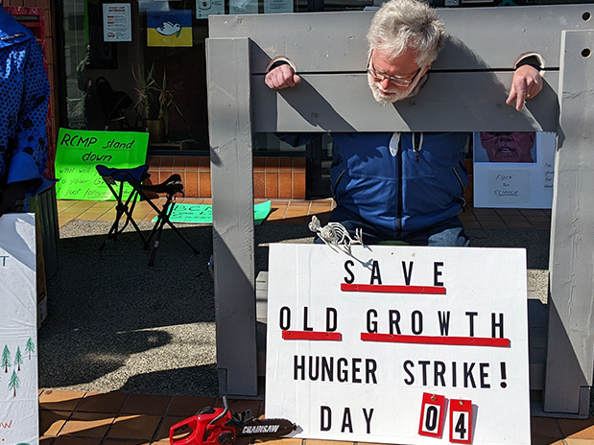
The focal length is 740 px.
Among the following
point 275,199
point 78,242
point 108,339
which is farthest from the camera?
point 275,199

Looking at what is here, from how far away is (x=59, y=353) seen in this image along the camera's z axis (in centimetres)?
354

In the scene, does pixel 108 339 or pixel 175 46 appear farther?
pixel 175 46

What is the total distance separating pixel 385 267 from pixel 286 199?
3894 millimetres

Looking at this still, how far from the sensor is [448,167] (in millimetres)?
3070

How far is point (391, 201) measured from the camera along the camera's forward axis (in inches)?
121

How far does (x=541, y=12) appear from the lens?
272 centimetres

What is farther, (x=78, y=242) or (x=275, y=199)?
(x=275, y=199)

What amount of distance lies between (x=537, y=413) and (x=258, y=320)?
1.16 metres

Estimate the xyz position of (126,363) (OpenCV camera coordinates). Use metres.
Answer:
(-0.80, 0.66, 3.45)

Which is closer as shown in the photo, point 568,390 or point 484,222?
point 568,390

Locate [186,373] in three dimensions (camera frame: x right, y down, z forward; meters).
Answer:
(-0.50, 0.68, 3.35)

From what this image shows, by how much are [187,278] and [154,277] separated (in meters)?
0.21

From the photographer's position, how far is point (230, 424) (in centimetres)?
274

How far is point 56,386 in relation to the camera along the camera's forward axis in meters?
3.21

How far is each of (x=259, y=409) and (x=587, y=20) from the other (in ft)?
6.32

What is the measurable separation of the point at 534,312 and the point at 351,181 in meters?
0.91

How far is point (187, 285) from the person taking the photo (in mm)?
4506

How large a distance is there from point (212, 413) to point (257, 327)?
1.51 ft

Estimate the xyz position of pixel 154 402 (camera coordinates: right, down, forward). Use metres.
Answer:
(-0.60, 0.75, 3.08)

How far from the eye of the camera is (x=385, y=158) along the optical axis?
301 centimetres

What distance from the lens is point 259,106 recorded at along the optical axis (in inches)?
113

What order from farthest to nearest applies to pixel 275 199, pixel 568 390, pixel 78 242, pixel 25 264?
pixel 275 199 > pixel 78 242 > pixel 568 390 > pixel 25 264
